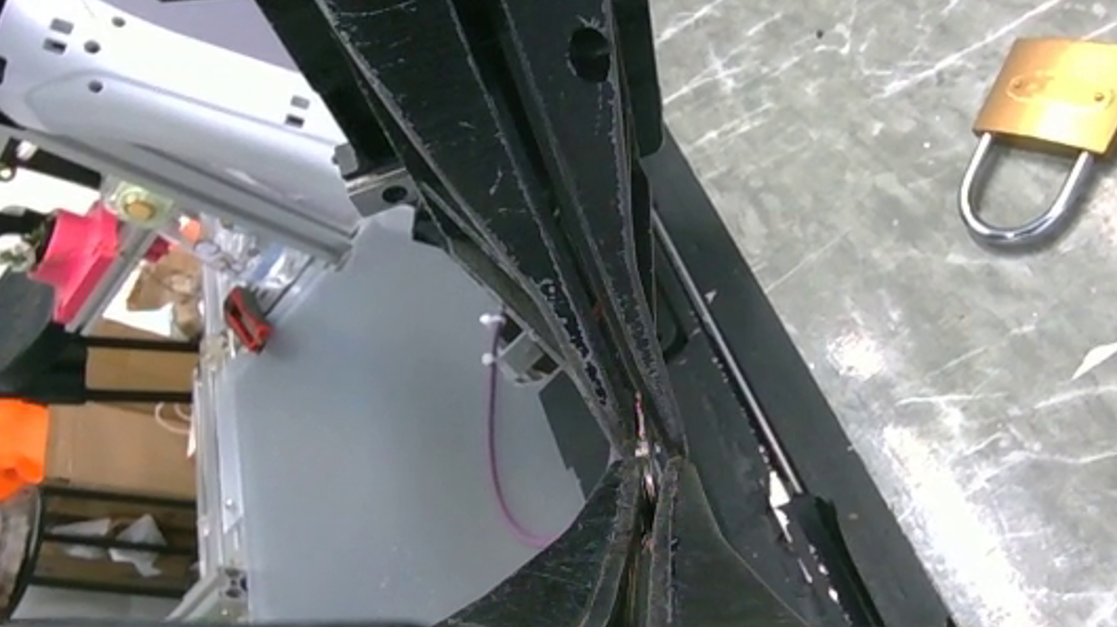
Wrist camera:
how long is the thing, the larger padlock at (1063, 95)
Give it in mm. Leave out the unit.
103
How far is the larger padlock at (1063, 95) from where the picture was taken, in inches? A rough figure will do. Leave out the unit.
15
